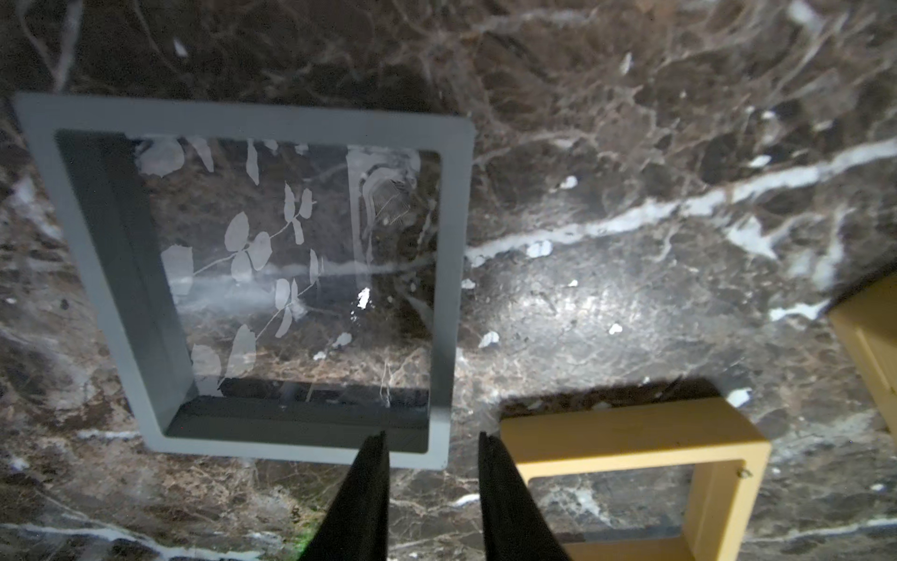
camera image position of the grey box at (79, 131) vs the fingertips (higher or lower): Higher
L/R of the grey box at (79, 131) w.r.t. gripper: Left
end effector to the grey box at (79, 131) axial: 2.4 cm
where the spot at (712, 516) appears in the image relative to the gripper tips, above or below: Below
